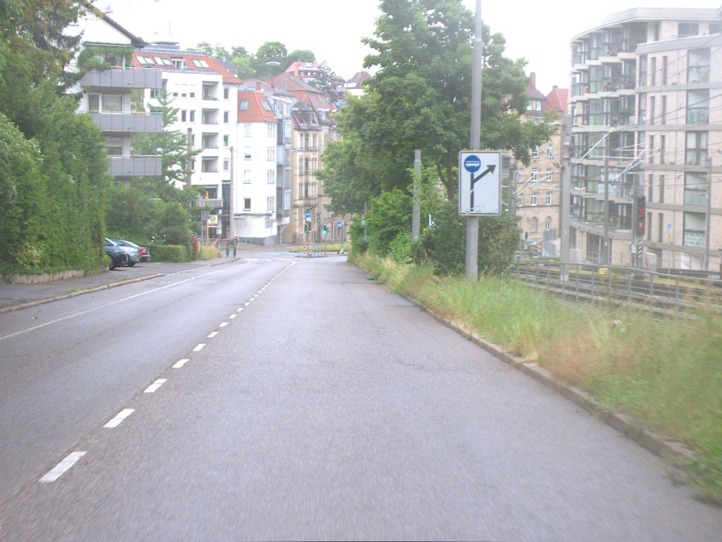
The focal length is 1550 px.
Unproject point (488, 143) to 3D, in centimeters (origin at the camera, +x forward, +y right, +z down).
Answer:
(3594, 295, -294)

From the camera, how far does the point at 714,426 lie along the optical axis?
37.1ft

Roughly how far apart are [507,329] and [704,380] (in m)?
11.8

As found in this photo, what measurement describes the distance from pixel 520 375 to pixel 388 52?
2438 cm

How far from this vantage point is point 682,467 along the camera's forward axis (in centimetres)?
1034

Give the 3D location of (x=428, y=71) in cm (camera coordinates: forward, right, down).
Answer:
(4059, 178, -521)

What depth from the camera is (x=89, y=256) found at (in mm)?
54195

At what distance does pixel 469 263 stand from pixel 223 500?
2774cm

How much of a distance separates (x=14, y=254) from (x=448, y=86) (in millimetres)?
14399

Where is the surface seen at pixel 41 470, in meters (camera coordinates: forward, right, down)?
(10.20, -2.11, 1.30)

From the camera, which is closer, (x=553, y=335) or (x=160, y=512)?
(x=160, y=512)

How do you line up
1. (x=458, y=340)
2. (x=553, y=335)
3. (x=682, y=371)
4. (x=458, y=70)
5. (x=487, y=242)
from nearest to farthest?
(x=682, y=371) < (x=553, y=335) < (x=458, y=340) < (x=487, y=242) < (x=458, y=70)

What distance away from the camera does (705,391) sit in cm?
1203

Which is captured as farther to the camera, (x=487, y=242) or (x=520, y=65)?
(x=520, y=65)

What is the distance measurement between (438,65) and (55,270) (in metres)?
14.5

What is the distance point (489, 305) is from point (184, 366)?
9.98 metres

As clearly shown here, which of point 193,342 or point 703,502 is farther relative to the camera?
point 193,342

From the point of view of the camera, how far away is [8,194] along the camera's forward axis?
45.3 meters

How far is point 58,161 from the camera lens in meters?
49.1

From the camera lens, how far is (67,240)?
4968cm

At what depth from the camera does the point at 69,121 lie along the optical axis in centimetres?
5102

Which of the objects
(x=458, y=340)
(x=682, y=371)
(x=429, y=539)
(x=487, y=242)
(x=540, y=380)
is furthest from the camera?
(x=487, y=242)

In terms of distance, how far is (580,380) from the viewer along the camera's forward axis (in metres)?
16.1
